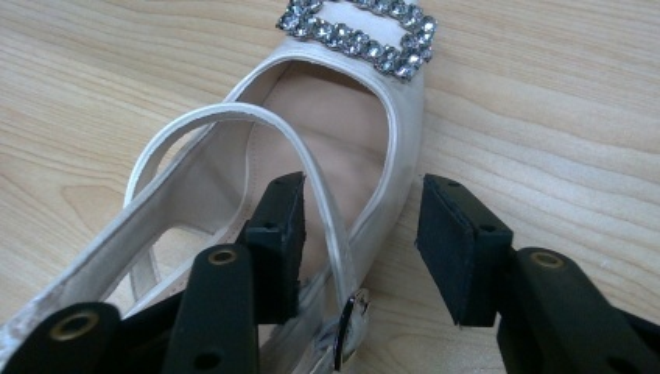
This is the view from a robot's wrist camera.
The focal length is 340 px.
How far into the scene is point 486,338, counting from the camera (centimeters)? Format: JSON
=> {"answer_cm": 13.2}
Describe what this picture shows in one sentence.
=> A pale shoe with a strap and a sparkling rhinestone buckle rests on a light wood-grain surface, with the black fingers of a gripper in the foreground.
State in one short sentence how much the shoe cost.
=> I can't tell the shoe's price from the photo.
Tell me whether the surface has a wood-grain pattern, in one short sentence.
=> Yes, the surface has a light wood-grain pattern.
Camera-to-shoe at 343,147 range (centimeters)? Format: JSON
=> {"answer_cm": 15.9}
